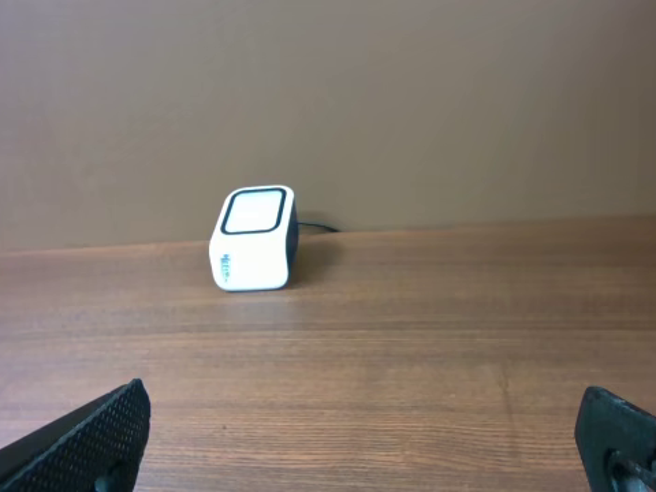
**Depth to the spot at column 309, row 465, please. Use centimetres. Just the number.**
30.0

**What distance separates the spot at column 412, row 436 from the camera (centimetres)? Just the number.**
30.7

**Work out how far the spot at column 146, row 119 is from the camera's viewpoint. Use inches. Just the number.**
24.3

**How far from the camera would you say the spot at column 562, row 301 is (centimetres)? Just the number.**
42.2

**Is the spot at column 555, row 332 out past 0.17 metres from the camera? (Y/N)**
Y

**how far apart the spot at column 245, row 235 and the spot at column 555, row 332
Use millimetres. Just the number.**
339

